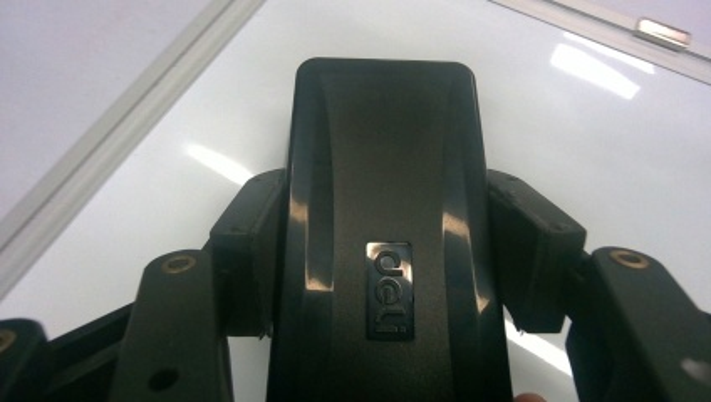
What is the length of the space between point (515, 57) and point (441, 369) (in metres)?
0.122

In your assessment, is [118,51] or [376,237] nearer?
[376,237]

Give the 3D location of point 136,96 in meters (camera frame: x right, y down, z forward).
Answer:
(-0.085, -0.041, 0.141)

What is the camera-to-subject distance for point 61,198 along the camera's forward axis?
0.406 feet

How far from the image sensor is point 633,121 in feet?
0.438

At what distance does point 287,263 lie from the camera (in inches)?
3.17

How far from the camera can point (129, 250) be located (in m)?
0.116

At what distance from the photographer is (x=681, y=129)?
13.2 centimetres

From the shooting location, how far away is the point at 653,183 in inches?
4.99

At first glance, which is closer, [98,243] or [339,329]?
[339,329]

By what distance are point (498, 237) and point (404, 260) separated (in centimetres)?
2.3

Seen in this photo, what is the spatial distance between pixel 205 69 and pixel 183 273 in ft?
0.322

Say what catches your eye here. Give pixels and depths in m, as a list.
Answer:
- black plastic whiteboard eraser (381, 218): 0.083 m

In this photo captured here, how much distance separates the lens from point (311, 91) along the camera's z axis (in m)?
0.097

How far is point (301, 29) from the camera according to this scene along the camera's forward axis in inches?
5.68

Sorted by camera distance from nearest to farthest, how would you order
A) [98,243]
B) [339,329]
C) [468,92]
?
[339,329] → [468,92] → [98,243]

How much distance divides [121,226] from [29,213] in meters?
0.035

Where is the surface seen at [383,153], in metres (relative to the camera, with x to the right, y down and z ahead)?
(0.007, -0.012, 0.089)
